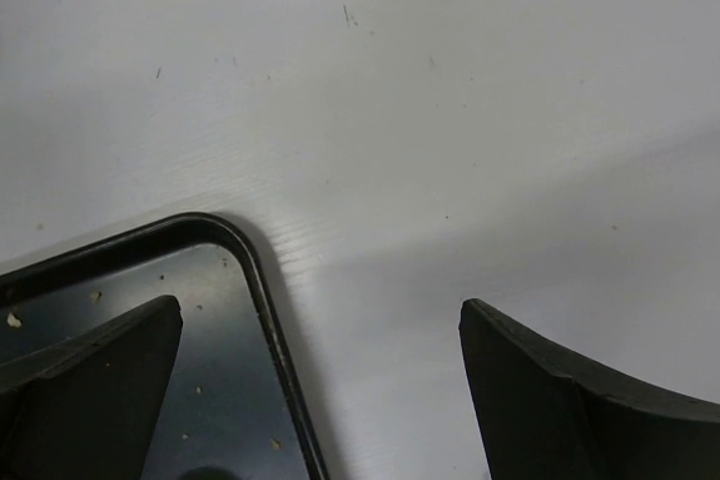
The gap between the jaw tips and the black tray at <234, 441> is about seven inches.
